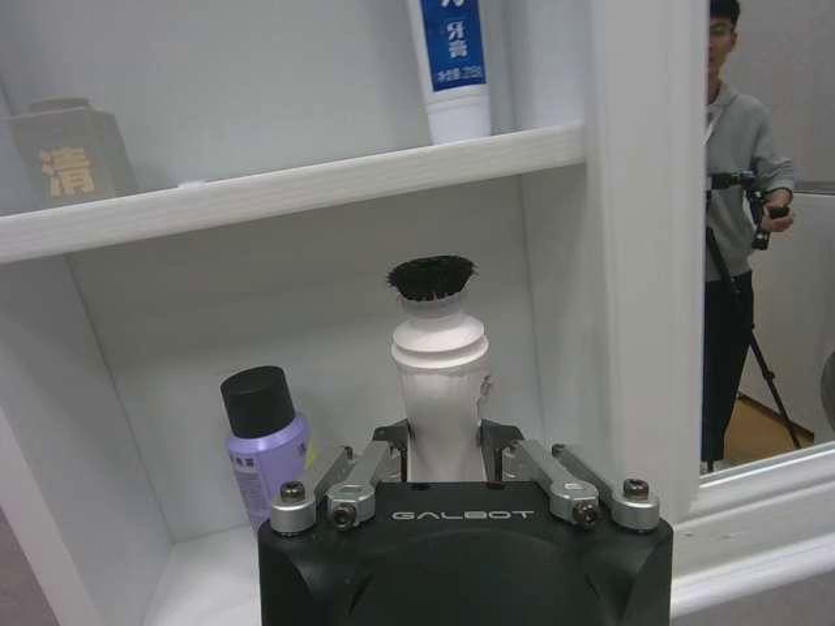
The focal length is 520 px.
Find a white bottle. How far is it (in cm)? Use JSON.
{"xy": [448, 38], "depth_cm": 23.0}
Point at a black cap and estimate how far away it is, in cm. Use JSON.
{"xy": [256, 394], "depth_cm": 24.9}
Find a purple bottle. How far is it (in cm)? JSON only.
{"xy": [268, 442], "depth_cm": 25.3}
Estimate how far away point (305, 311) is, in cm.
30.0
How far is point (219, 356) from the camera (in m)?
0.298
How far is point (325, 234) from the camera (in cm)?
28.9
